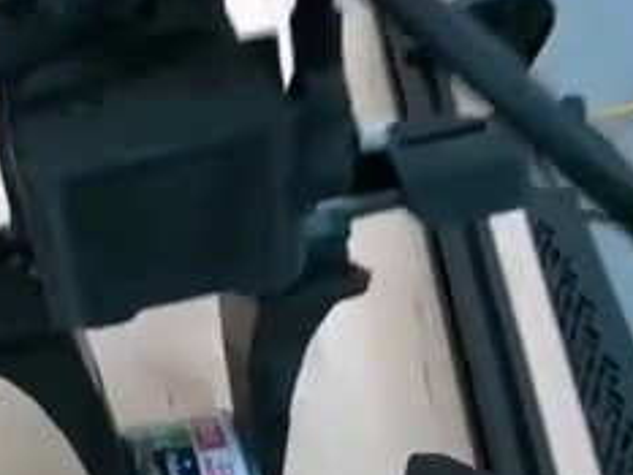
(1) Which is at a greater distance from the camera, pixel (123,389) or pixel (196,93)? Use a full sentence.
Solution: When pixel (123,389) and pixel (196,93) are compared by camera distance, the farther is pixel (123,389).
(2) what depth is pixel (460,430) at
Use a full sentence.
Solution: From the viewpoint of this photo, pixel (460,430) is 34.5 cm away.
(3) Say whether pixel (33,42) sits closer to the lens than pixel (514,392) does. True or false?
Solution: True
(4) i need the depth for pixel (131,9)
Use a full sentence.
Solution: Pixel (131,9) lies at roughly 16.7 cm from the camera.
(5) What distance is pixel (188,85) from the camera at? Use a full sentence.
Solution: The camera's distance to pixel (188,85) comes out to 15.3 cm.
